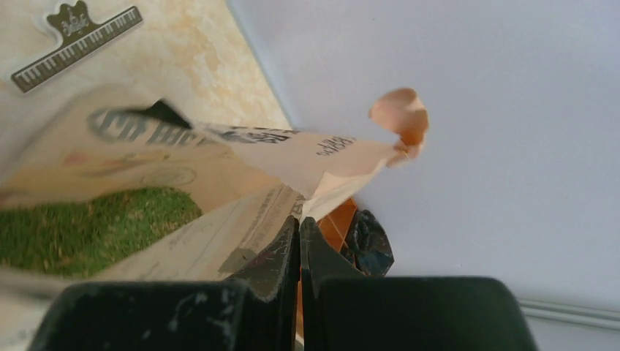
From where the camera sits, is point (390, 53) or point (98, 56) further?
point (390, 53)

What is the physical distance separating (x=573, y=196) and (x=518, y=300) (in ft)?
1.05

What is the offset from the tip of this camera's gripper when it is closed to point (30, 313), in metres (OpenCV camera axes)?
(-0.228, 0.092, 0.110)

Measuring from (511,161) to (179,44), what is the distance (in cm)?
49.4

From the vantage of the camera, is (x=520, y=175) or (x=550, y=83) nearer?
(x=550, y=83)

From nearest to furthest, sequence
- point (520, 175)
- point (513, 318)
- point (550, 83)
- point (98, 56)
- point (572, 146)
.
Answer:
point (513, 318) → point (98, 56) → point (550, 83) → point (572, 146) → point (520, 175)

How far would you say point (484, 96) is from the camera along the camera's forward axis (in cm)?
42.5

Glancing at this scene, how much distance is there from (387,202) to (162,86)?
457mm

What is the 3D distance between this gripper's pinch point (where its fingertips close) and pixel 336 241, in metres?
0.47

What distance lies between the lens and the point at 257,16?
0.48 meters

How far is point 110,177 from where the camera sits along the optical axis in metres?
0.32

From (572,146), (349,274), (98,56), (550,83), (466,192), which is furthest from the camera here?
(466,192)

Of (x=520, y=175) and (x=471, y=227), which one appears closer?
(x=520, y=175)

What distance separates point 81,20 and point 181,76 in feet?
0.37

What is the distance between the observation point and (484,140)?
46.9 centimetres

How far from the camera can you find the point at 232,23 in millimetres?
464

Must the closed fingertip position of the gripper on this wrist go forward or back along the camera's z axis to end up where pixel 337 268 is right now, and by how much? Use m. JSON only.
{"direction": "back", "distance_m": 0.066}

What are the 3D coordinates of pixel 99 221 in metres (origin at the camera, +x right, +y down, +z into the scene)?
(-0.207, 0.043, 0.307)

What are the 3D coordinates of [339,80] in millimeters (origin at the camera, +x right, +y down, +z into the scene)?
(46, -153, 496)

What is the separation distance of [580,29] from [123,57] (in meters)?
0.49

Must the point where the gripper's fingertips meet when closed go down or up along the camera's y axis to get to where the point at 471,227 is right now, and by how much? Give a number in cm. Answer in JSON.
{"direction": "down", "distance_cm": 7.5}

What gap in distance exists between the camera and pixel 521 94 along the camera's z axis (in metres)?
0.41

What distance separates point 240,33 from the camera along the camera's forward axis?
0.48 metres

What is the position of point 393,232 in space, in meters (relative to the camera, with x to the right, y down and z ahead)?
(0.185, 0.121, 0.702)

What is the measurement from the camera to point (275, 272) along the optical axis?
8.1 cm

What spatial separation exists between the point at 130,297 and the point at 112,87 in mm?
358

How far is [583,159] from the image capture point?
429 mm
